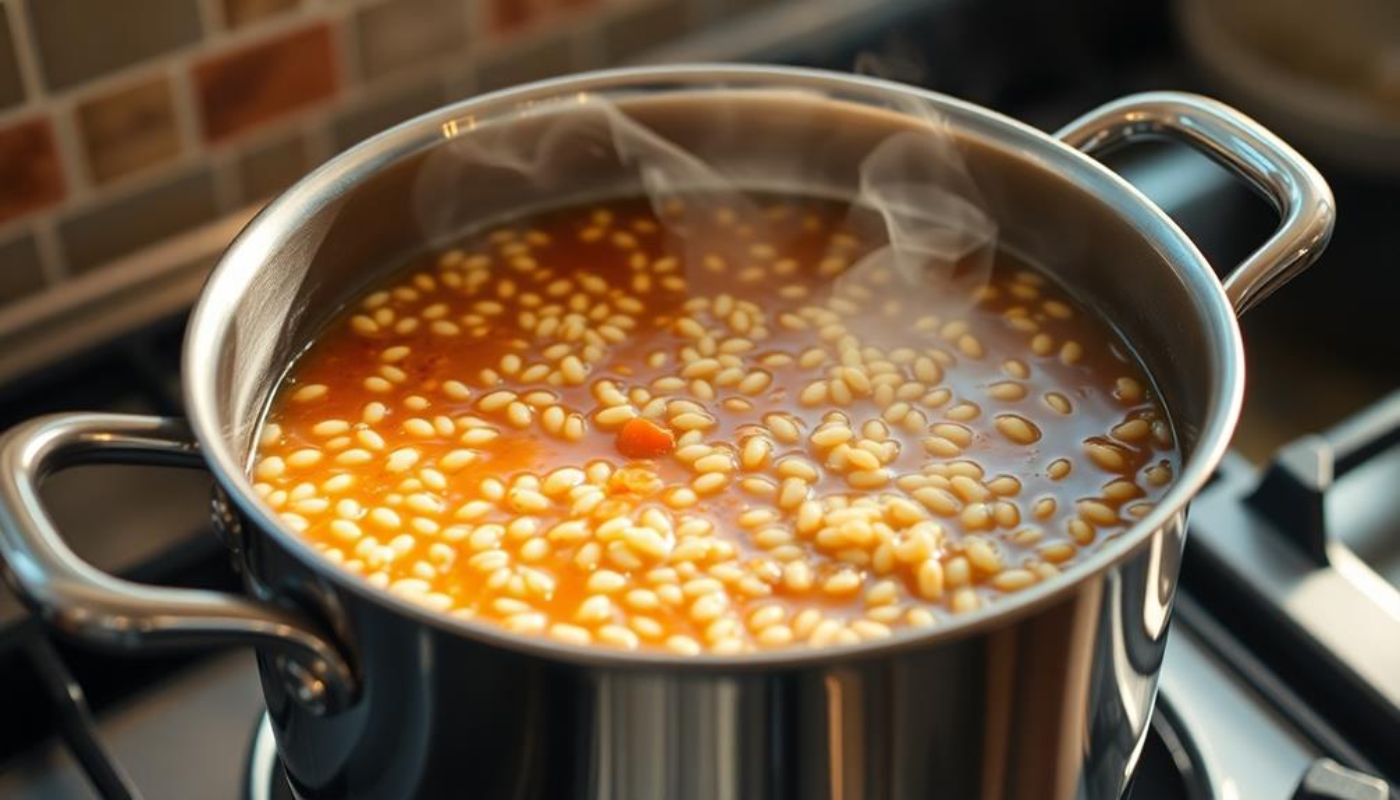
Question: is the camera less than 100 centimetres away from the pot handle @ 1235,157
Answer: yep

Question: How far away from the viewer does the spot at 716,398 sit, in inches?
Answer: 25.0 inches

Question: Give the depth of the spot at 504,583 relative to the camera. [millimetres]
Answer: 573 millimetres

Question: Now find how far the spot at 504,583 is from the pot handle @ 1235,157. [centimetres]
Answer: 20.7 centimetres

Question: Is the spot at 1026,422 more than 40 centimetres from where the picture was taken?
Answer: yep

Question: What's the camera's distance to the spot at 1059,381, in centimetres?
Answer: 64.3 centimetres

